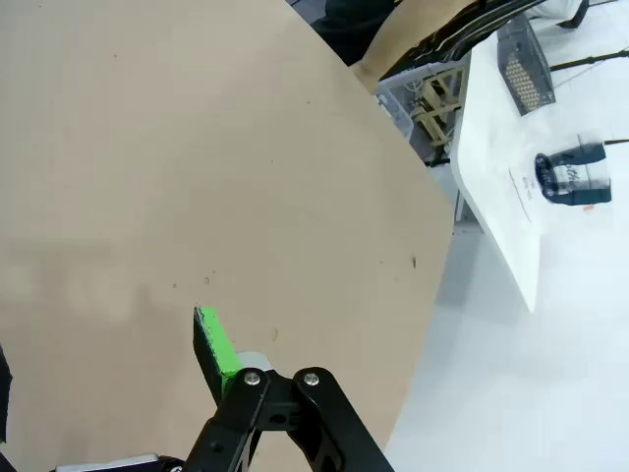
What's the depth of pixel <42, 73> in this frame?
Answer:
23.0 cm
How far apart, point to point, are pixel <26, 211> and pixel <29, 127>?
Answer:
7.6 cm
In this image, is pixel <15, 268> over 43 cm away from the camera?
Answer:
no
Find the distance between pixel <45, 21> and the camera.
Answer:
23.2 cm
